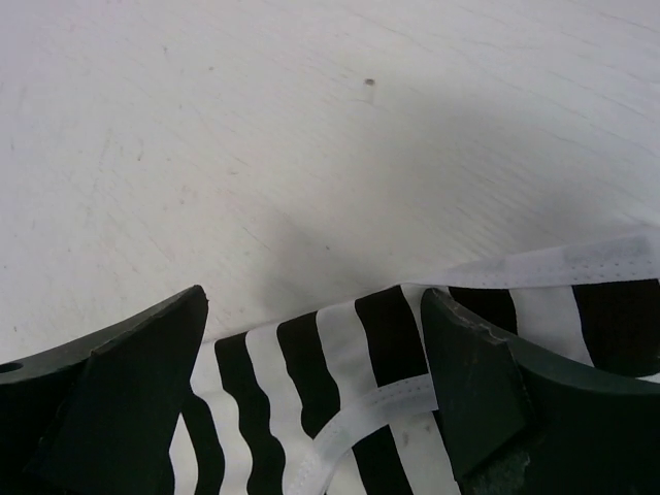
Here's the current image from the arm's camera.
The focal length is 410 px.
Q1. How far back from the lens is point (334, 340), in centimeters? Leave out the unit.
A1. 17.0

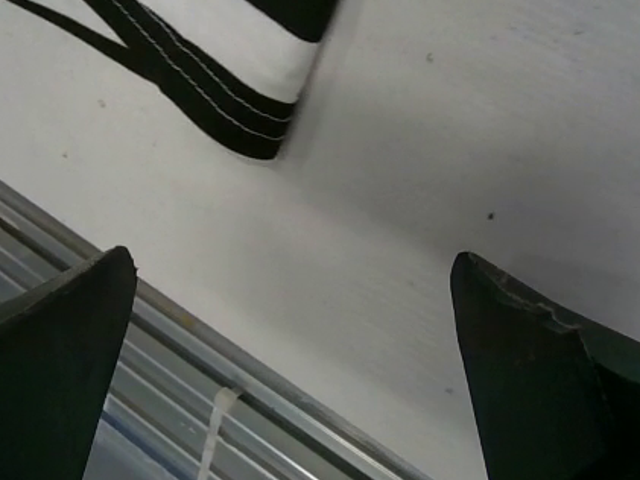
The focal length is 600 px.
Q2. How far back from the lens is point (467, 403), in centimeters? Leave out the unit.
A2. 18.7

